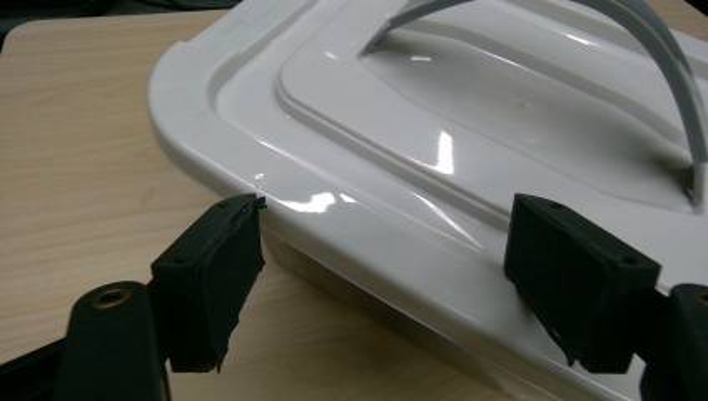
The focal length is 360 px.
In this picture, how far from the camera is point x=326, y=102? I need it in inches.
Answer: 6.7 in
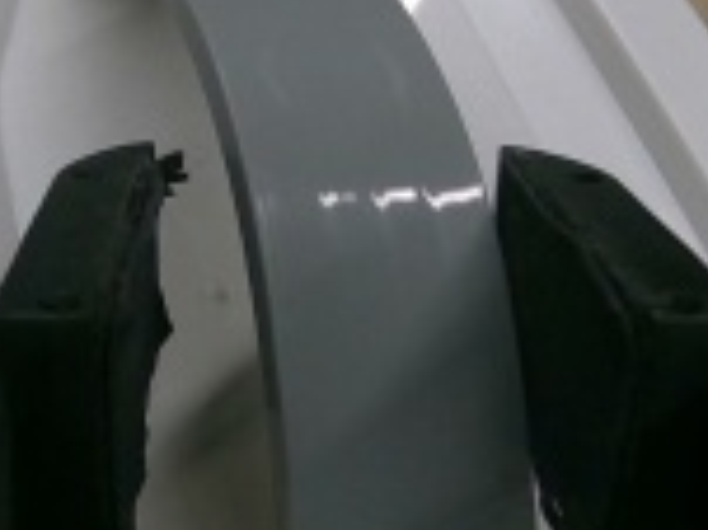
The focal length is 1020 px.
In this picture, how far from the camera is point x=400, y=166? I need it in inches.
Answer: 5.0 in
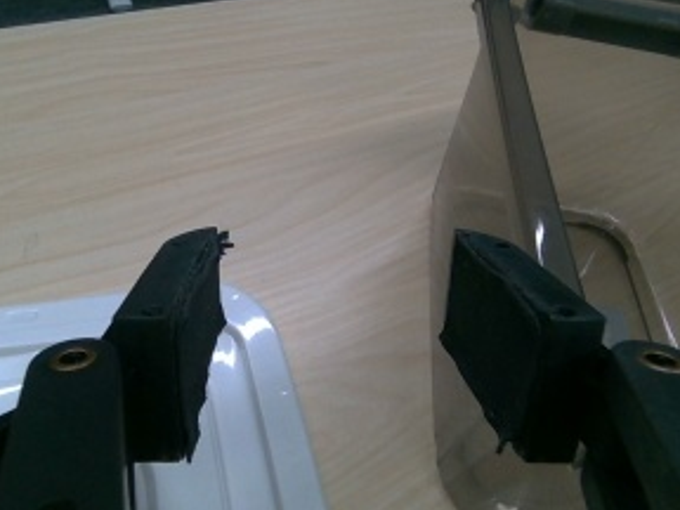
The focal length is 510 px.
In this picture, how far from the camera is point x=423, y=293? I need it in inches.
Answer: 10.8 in
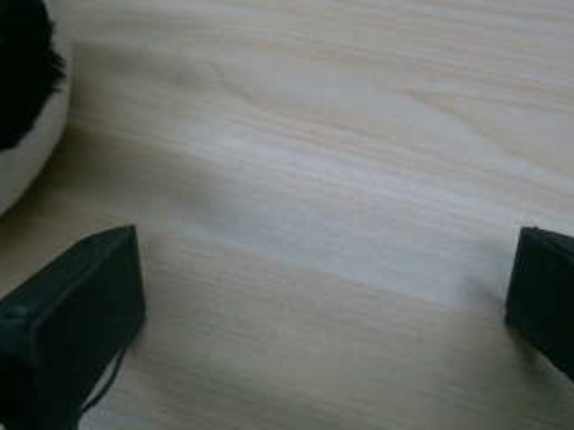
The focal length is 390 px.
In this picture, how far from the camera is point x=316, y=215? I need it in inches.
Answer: 4.3 in
